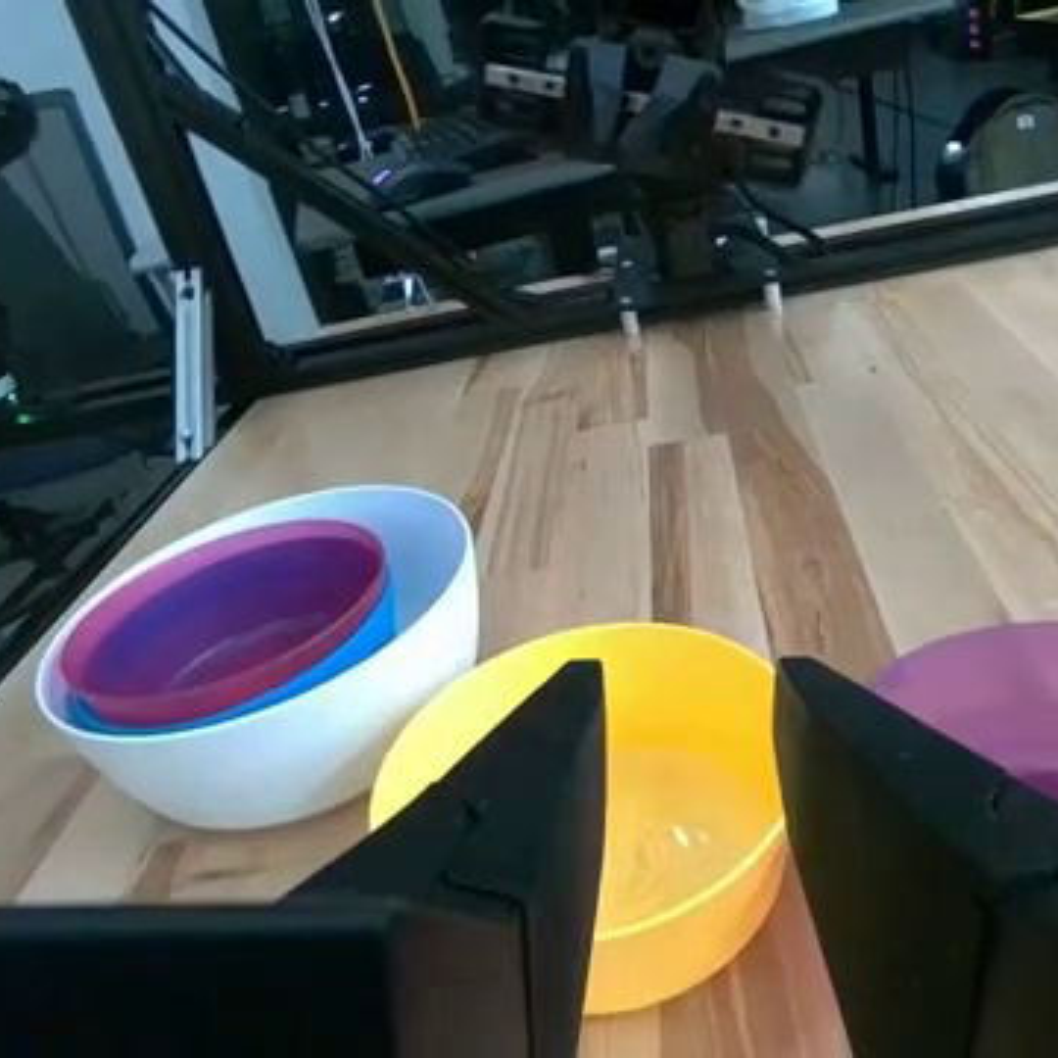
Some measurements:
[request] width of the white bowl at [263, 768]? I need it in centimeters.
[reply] roughly 13cm
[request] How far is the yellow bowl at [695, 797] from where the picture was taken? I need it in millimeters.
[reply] About 289mm from the camera.
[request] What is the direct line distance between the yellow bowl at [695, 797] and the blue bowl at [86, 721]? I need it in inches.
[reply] 8in
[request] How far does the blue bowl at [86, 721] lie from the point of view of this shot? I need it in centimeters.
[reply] 30cm.
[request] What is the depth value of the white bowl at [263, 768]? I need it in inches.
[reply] About 12in.
